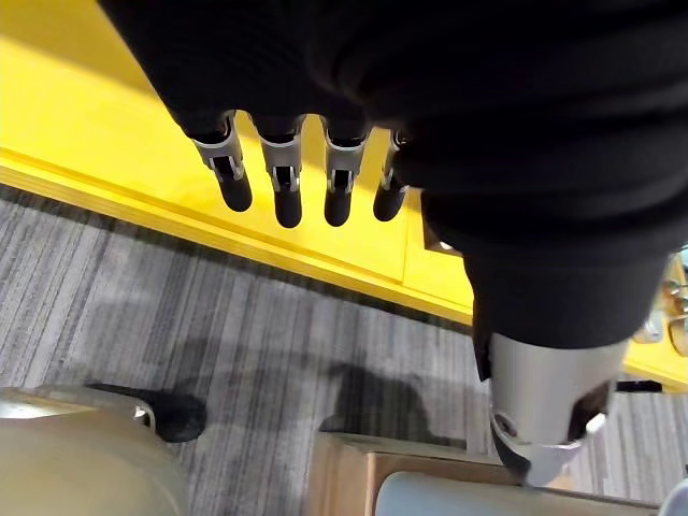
1. For this image, determine the depth of the point at 161,400. Use inches.
~19.5 inches.
2. For this image, determine the depth of the point at 181,334. Use inches.
~20.8 inches.
3. For this image, determine the depth of the point at 372,271. Use inches.
~17.9 inches.
4. For this image, determine the depth of the point at 444,345. Use inches.
~28.8 inches.
